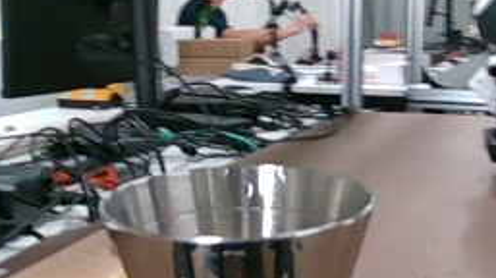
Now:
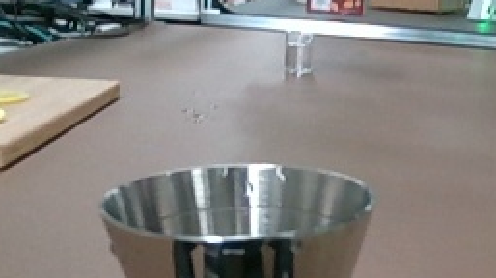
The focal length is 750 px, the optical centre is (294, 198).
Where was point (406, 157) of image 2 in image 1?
out of view
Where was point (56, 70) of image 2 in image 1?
hidden
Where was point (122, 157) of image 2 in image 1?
out of view
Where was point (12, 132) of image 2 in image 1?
out of view
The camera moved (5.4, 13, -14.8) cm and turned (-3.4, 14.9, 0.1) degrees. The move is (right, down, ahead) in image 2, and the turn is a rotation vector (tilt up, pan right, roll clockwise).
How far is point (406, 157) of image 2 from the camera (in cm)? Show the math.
Match in image 1: out of view, so can't triangulate
Depth by eye ≈ 67.1 cm
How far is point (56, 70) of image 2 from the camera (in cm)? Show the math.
Match in image 1: hidden, so can't triangulate
Depth by eye ≈ 104.1 cm
